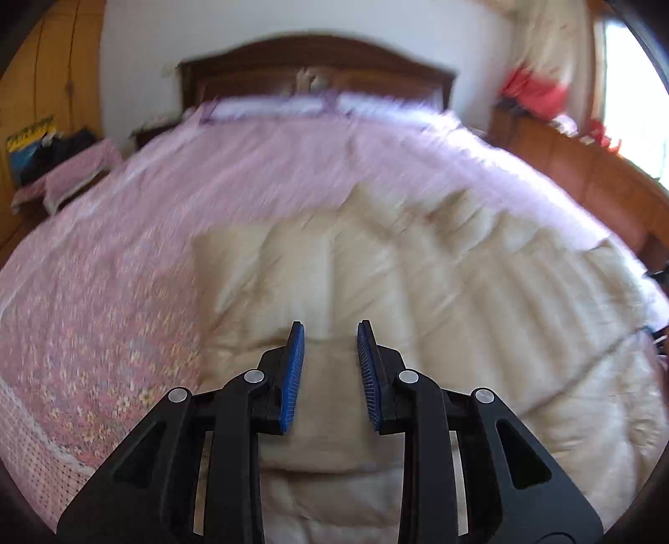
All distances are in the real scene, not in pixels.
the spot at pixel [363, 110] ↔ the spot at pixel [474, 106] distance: 122.8 centimetres
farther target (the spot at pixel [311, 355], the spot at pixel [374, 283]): the spot at pixel [374, 283]
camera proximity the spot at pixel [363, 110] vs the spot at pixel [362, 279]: the spot at pixel [362, 279]
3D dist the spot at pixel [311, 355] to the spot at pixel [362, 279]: 5.5 centimetres
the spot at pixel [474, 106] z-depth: 161.2 centimetres
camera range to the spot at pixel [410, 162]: 52.7 centimetres
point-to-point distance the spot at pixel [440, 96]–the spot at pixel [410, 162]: 160.1 centimetres
